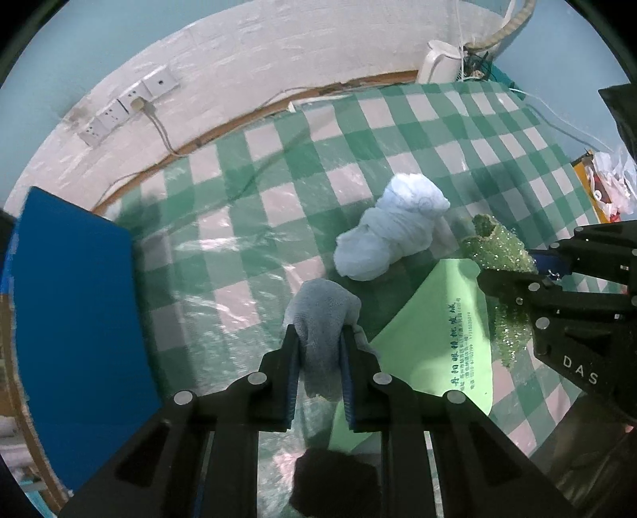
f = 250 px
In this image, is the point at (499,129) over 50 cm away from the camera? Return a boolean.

False

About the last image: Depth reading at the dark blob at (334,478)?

11.1 cm

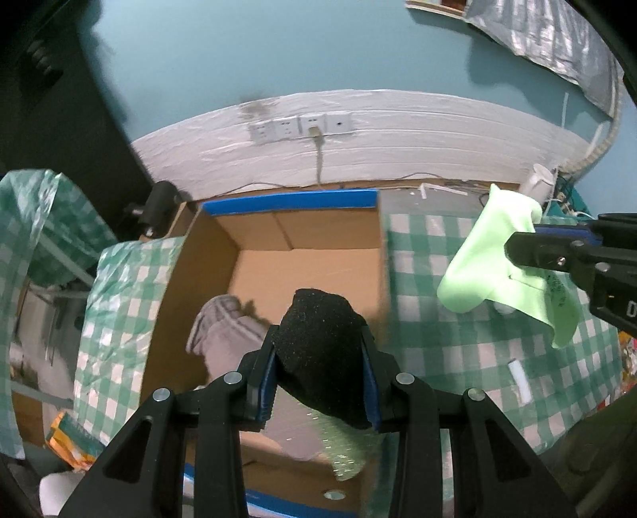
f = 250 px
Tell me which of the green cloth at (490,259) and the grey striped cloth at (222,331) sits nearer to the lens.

The green cloth

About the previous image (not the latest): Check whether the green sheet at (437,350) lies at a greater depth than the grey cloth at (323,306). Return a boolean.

True

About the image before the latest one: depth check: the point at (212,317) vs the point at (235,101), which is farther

The point at (235,101)

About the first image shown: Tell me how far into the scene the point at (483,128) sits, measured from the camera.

20.8 cm

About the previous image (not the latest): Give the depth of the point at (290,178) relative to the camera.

19.6 cm

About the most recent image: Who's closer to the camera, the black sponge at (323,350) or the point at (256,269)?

The black sponge at (323,350)

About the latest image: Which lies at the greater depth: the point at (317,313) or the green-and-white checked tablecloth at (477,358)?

The green-and-white checked tablecloth at (477,358)

